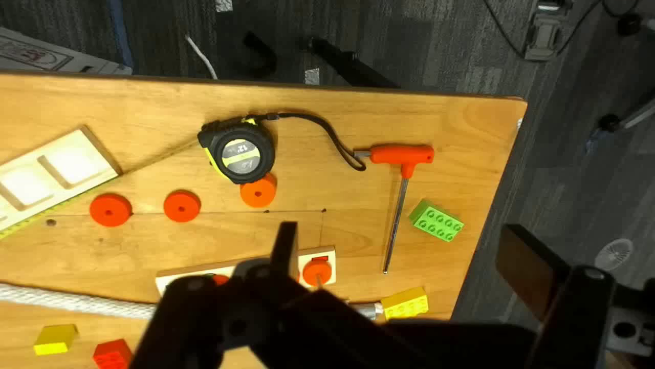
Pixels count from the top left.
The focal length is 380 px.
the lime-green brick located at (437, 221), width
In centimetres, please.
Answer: roughly 3.7 centimetres
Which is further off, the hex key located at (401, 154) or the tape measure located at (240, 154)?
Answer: the hex key
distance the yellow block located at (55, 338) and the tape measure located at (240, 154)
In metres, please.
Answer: roughly 0.326 metres
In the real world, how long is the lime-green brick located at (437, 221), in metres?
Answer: roughly 0.068 metres
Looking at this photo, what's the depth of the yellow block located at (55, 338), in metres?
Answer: roughly 0.442 metres
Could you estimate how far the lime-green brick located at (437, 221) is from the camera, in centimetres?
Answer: roughly 48.0 centimetres
